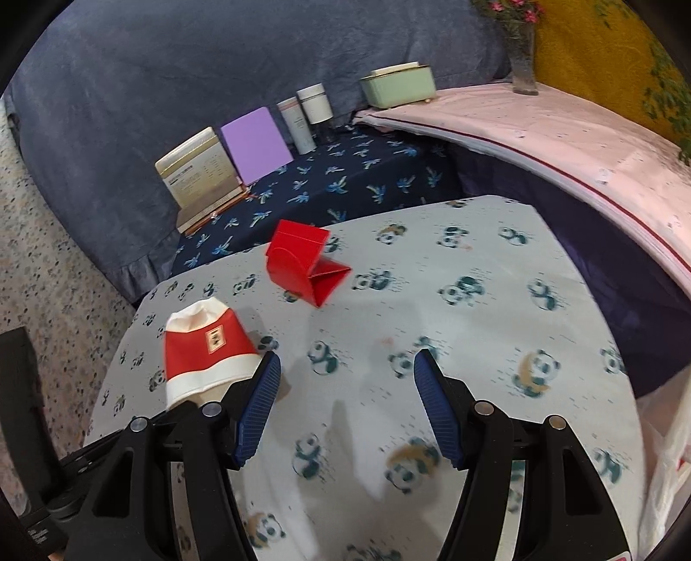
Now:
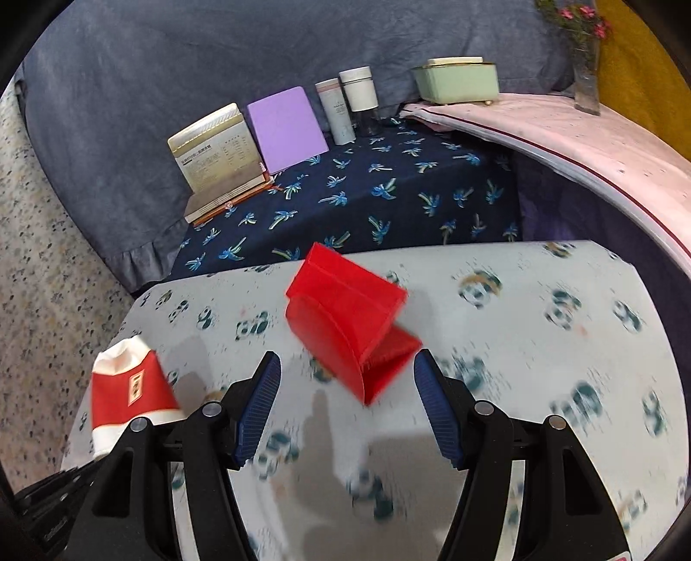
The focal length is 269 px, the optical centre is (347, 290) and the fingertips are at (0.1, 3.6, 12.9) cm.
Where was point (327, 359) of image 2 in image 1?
[294, 287]
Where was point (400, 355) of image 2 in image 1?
[336, 273]
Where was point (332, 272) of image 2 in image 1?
[293, 233]
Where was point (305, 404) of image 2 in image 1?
[282, 317]
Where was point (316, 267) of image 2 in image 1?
[283, 233]
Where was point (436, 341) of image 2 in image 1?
[360, 266]
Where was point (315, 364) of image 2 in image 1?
[287, 294]
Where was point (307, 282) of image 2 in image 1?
[278, 243]
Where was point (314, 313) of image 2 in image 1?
[283, 260]
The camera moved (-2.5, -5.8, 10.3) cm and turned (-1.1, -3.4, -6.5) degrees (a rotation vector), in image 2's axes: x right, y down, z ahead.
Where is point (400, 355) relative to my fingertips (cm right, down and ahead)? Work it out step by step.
Same point in image 1: (336, 273)
Lens distortion: small
Without the rotation = (336, 273) rotated by (1.1, 3.4, 6.5) degrees = (354, 268)
Shift in y = 268 − 355 = -87 px
Pixels from centre = 268 − 290 = -22 px
Depth = (focal length × move down − pixels from centre × move ahead) ÷ shift = (269 × (-5.8) − (-22) × 10.3) ÷ (-87) = (-1560.2 − (-226.6)) ÷ (-87) = -1333.6 ÷ (-87) = 15.3 cm
Right of the camera ≈ 3.1 cm
Down from the camera ≈ 3.9 cm
Offset = (right, down, depth) − fingertips = (3.1, 3.9, 15.3) − (0.1, 3.6, 12.9) = (3.0, 0.3, 2.4) cm
Would closing now pinch that exact spot? no
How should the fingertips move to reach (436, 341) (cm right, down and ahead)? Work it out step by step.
Same point in image 1: (360, 266)
Lens distortion: small
Without the rotation = (360, 266) rotated by (1.1, 3.4, 6.5) degrees = (379, 263)
Shift in y = 263 − 341 = -78 px
Pixels from centre = 263 − 290 = -27 px
Depth = (focal length × move down − pixels from centre × move ahead) ÷ shift = (269 × (-5.8) − (-27) × 10.3) ÷ (-78) = (-1560.2 − (-278.1)) ÷ (-78) = -1282.1 ÷ (-78) = 16.4 cm
Right of the camera ≈ 5.7 cm
Down from the camera ≈ 3.3 cm
Offset = (right, down, depth) − fingertips = (5.7, 3.3, 16.4) − (0.1, 3.6, 12.9) = (5.6, -0.3, 3.5) cm
Would closing now pinch that exact spot? no
